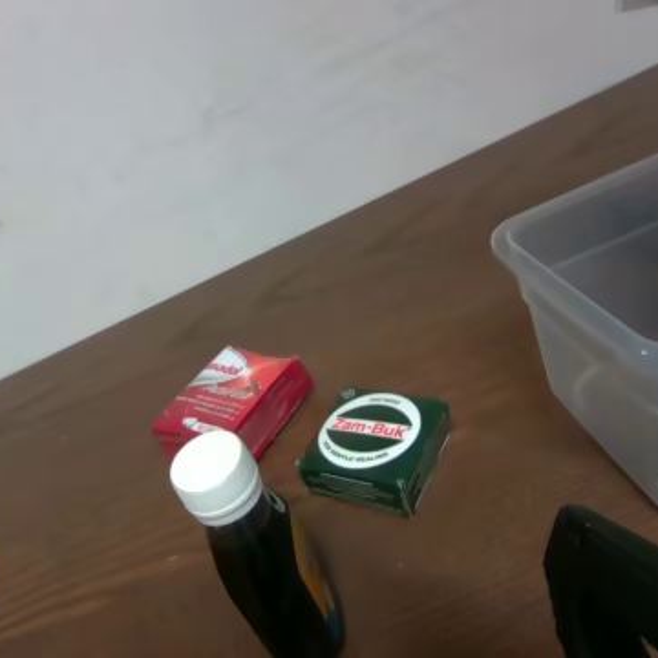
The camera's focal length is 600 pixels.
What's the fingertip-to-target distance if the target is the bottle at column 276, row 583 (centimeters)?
14.3
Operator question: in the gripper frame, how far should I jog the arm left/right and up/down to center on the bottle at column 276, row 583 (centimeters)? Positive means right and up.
1.1, -11.2
